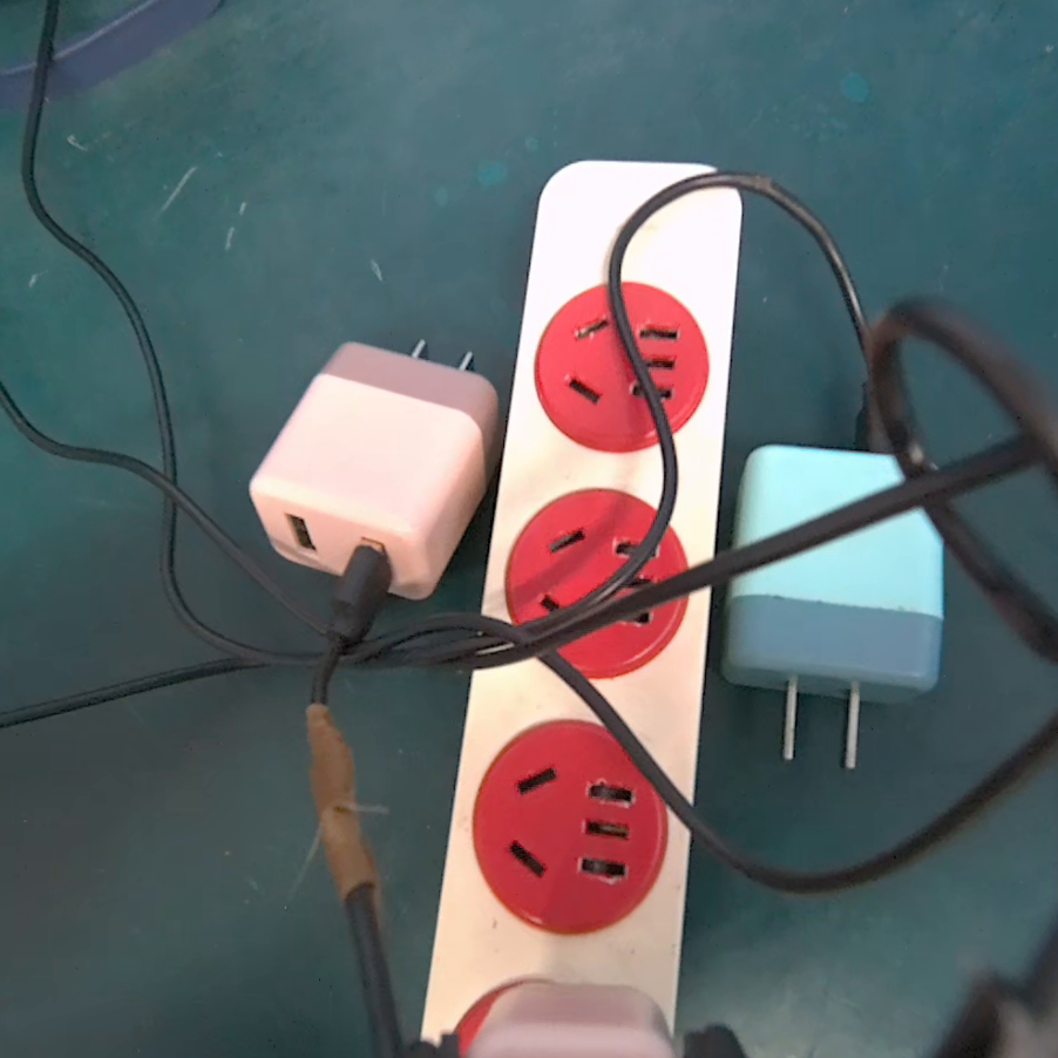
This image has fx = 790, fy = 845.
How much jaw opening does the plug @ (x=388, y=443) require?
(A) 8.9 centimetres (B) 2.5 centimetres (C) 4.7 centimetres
(C) 4.7 centimetres
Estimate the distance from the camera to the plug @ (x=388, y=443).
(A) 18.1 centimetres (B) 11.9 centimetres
(A) 18.1 centimetres
